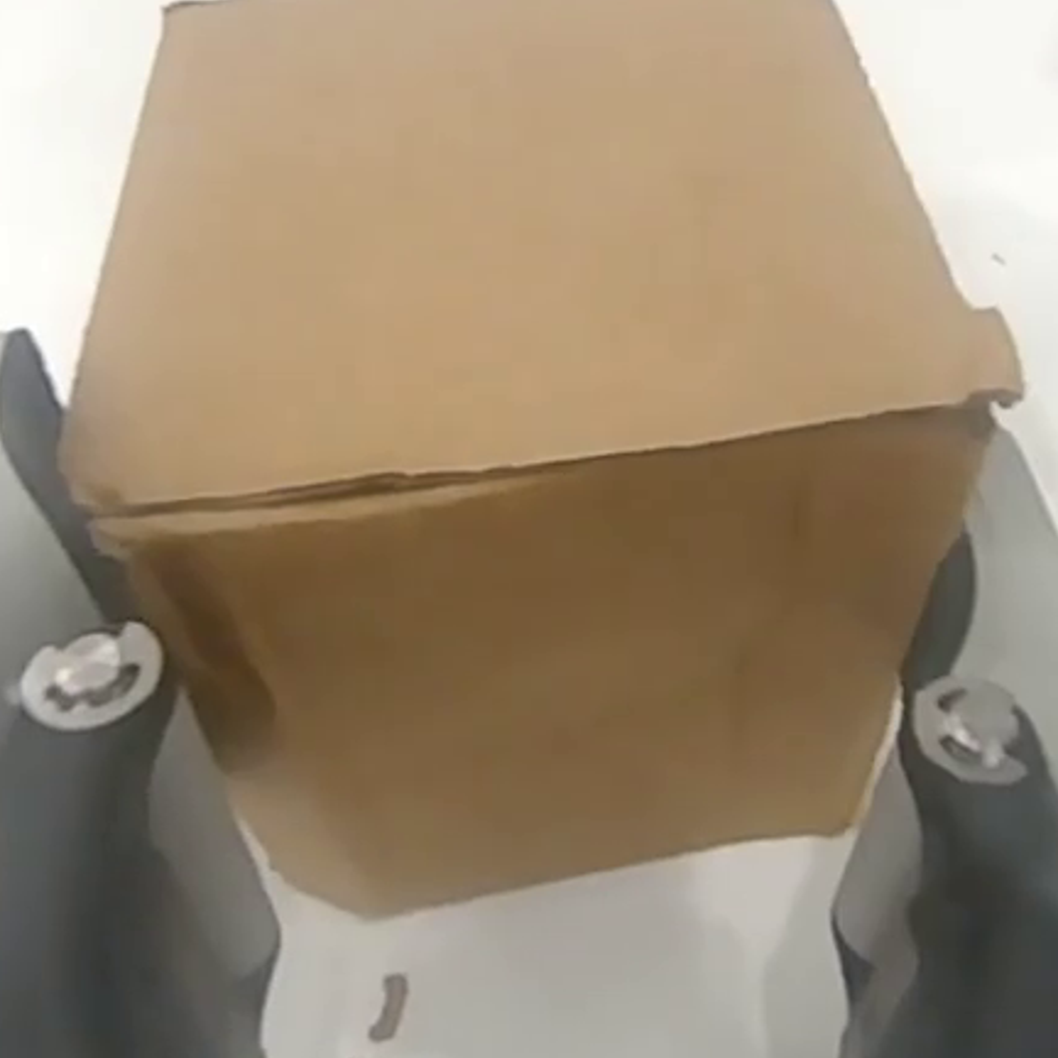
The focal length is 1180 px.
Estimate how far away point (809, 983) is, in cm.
13.8
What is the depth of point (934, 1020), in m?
0.07
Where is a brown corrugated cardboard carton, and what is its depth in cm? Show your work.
Position in the image: (542, 390)
Opposite edges: (79, 495), (1004, 329)
Span in pixels = sqrt((1004 - 79)^2 + (495 - 329)^2) = 940 px
Physical span: about 7.5 cm
Distance = focal length * physical span / span in pixels = 1180 * 7.5 / 940 = 9.4 cm
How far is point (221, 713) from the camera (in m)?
0.11
